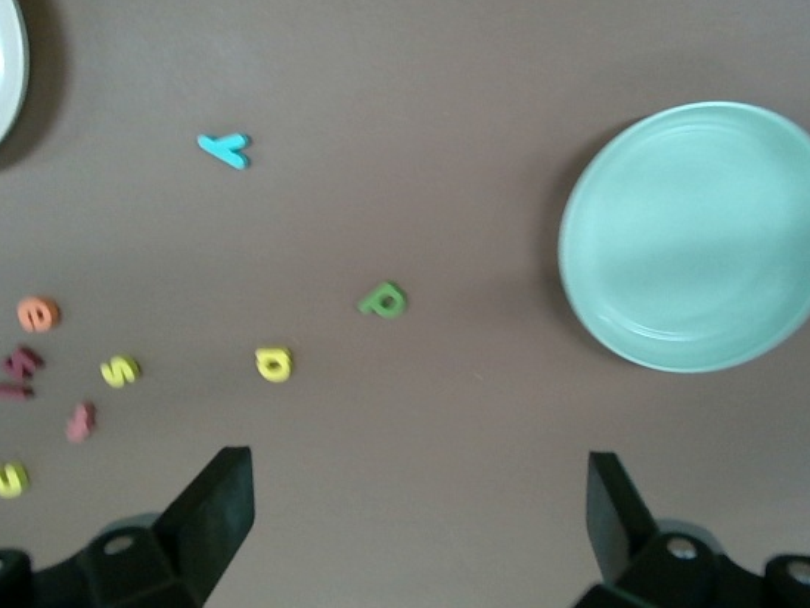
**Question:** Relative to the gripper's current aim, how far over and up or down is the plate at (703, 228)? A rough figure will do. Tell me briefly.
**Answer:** Move the gripper 7 inches right and 2 inches up.

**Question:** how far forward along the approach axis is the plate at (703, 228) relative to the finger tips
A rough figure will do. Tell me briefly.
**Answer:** 10 inches more.

